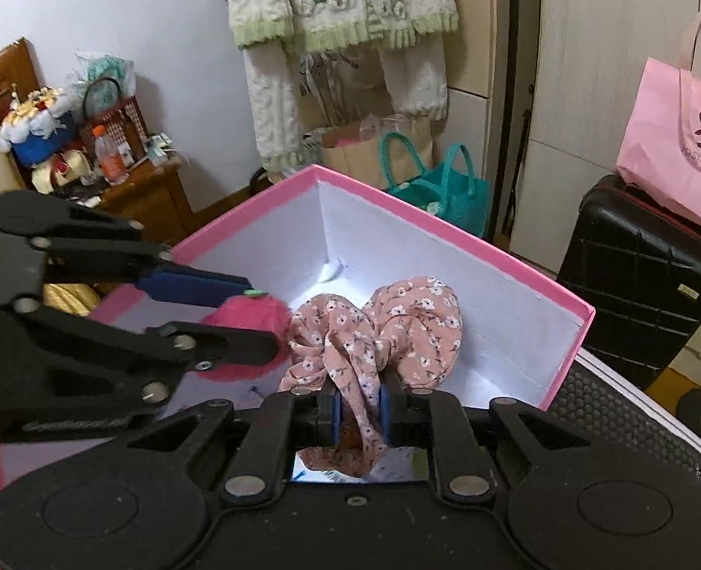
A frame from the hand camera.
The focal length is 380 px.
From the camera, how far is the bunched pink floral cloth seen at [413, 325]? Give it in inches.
Close to 6 inches.
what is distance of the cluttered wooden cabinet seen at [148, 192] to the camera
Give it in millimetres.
894 millimetres, roughly.
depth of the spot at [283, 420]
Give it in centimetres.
Estimated at 8 centimetres.
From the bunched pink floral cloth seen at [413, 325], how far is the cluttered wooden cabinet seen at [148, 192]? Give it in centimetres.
Somewhere around 97 centimetres.
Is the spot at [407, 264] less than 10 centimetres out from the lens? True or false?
false
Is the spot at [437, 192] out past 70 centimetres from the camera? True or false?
true
